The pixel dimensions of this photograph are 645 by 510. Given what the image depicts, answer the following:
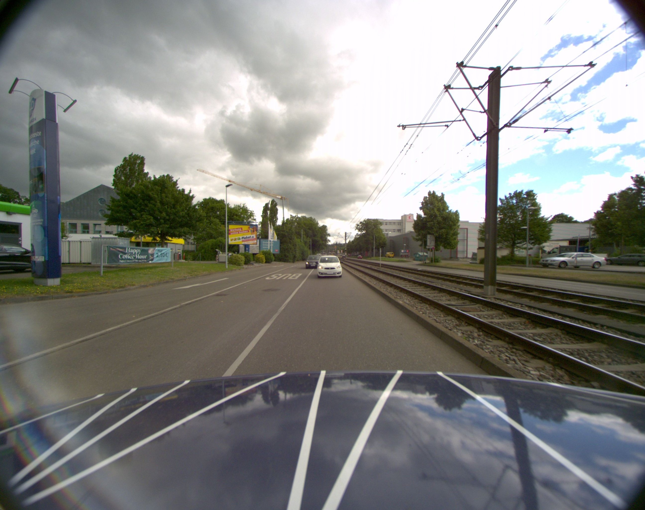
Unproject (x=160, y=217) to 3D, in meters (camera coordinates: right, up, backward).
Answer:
(-13.48, 3.30, -18.74)

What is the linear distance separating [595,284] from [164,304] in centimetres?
2186

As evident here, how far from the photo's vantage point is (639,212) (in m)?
15.2

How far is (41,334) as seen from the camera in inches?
195

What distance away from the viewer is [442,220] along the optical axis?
112 feet

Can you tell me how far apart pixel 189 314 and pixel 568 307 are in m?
11.5

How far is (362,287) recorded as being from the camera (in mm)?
11211

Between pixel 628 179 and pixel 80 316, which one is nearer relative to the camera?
pixel 80 316

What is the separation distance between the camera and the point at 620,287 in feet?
39.2

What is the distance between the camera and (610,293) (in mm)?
9986

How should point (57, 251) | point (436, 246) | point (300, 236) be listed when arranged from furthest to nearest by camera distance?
point (300, 236) → point (436, 246) → point (57, 251)

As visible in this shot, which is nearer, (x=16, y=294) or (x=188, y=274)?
(x=16, y=294)

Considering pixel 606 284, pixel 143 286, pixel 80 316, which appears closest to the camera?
pixel 80 316

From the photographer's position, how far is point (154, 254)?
15.1 m

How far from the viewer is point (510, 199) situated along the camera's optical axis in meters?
28.2

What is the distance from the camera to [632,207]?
15.7 meters

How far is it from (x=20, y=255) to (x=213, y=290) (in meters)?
11.1

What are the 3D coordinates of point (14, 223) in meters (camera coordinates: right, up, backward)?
(-21.29, 2.31, -15.57)

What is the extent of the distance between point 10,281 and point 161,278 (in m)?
5.87

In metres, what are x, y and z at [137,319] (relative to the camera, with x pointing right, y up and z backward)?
(-5.08, -1.70, -6.18)

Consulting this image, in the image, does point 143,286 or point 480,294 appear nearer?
point 480,294

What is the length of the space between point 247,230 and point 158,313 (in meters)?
24.6

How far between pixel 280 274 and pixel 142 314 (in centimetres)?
1300
